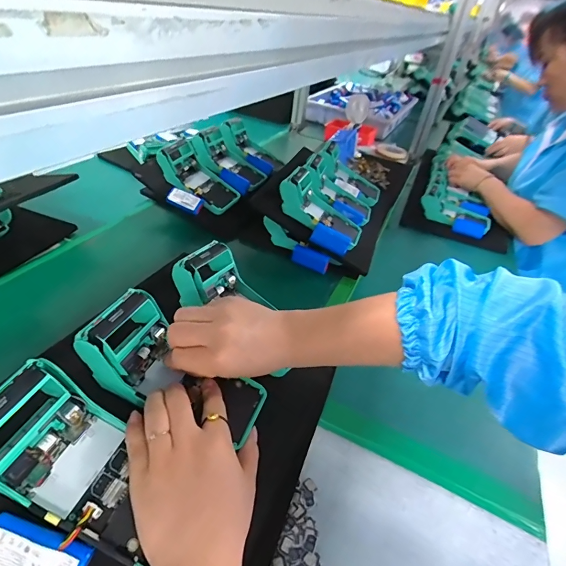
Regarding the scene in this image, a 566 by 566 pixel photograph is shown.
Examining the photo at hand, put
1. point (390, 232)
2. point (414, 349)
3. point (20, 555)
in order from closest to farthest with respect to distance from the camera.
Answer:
1. point (20, 555)
2. point (414, 349)
3. point (390, 232)

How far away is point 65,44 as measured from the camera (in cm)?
9.5

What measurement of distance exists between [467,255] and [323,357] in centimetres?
69.3

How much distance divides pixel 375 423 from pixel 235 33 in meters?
0.427

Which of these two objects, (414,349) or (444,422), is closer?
(414,349)

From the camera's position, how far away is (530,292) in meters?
0.281

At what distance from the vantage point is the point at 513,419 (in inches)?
11.38

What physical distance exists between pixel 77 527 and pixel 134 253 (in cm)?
58.4

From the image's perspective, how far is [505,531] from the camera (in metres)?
0.364

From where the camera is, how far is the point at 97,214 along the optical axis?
0.768 meters

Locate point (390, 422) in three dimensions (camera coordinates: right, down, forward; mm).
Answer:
(133, 173, 448)

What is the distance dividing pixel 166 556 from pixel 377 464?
25.2 centimetres

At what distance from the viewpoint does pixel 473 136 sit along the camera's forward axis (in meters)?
1.577

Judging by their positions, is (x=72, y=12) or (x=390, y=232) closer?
(x=72, y=12)

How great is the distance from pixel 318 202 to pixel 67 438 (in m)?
0.550

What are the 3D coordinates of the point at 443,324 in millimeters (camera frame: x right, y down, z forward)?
(133, 35, 300)

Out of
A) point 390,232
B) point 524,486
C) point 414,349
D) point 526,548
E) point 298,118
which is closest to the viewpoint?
point 414,349

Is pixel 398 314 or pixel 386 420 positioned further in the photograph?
pixel 386 420

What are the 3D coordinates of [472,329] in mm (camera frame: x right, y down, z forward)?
(150, 37, 286)

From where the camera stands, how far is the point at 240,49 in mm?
166

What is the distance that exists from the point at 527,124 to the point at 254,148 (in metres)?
1.372

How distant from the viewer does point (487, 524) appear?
1.211 ft

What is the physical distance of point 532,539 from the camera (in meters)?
0.359
